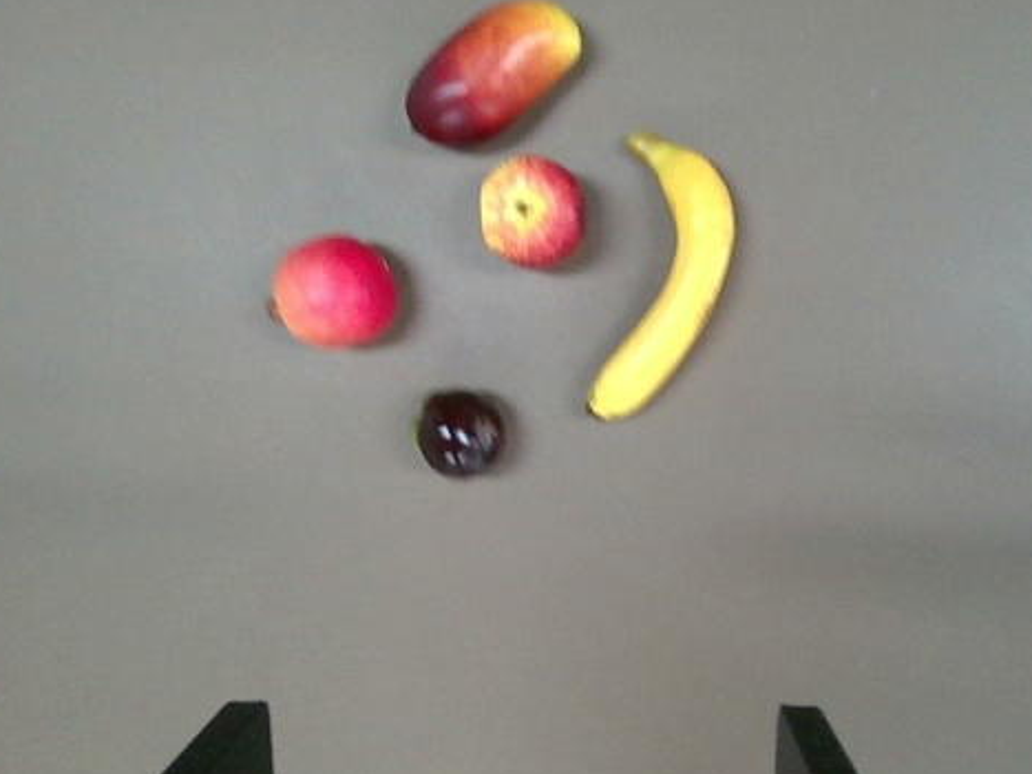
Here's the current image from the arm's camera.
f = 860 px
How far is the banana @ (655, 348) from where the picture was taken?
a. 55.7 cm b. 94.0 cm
a
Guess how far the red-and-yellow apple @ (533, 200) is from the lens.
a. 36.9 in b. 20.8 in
b
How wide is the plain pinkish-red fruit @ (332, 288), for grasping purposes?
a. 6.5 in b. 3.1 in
b
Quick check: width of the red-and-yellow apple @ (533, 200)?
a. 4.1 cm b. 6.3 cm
b
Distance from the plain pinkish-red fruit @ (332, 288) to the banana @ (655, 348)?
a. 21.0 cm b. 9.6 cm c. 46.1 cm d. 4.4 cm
a
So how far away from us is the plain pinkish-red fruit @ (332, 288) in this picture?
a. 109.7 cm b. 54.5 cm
b
